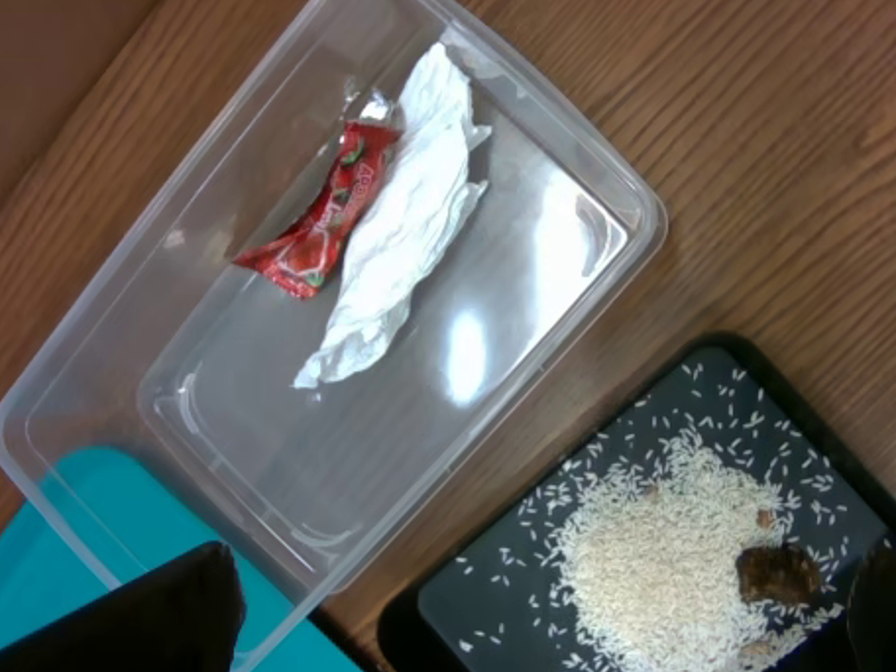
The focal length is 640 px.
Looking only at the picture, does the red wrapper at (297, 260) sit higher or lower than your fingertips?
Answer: In the picture, the red wrapper at (297, 260) appears higher than the fingertips.
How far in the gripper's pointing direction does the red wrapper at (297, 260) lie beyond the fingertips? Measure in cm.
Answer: Around 28.7 cm to go.
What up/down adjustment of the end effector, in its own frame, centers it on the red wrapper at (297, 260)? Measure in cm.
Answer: Go 3.8 cm down.
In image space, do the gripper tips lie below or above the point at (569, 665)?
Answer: In the photo, the gripper tips are above the point at (569, 665).
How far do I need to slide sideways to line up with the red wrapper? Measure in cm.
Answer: Something like 14.6 cm to the left.
